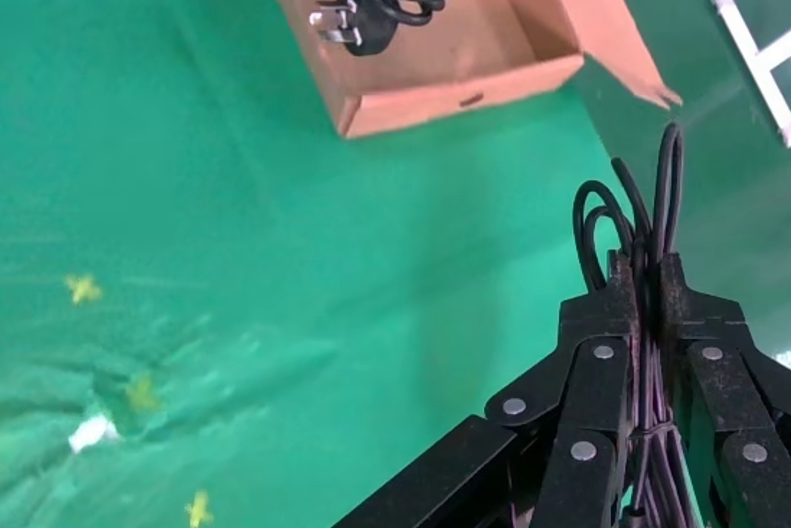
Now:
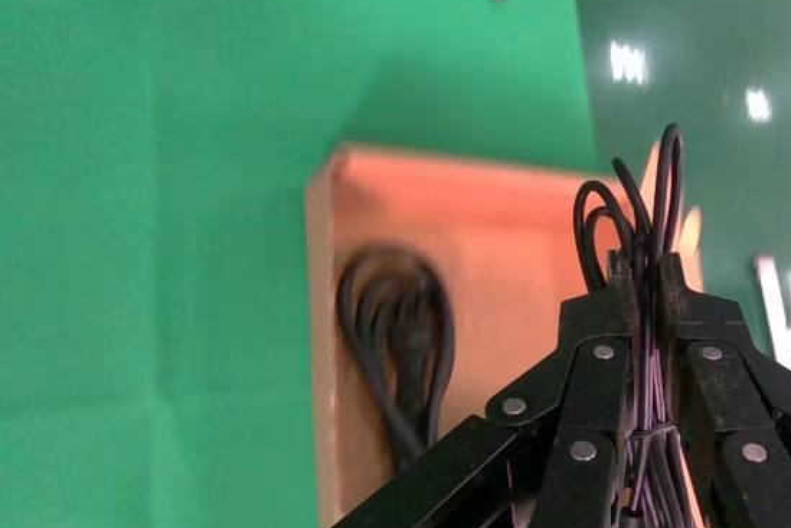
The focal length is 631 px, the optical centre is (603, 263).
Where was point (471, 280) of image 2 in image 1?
out of view
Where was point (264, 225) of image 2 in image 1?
out of view
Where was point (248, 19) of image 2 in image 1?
out of view
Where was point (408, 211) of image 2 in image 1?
out of view
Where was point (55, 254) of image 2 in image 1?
out of view
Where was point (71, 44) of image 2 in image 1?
out of view
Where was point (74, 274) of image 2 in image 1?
out of view
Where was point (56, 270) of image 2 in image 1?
out of view
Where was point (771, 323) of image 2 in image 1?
[742, 50]
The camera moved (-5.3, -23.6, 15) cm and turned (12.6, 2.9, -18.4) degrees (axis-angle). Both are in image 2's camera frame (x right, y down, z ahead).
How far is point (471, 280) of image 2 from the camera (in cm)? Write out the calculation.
Match in image 1: out of view, so can't triangulate
Depth ≈ 35.3 cm
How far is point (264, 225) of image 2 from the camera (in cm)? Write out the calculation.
Match in image 1: out of view, so can't triangulate
Depth ≈ 28.8 cm
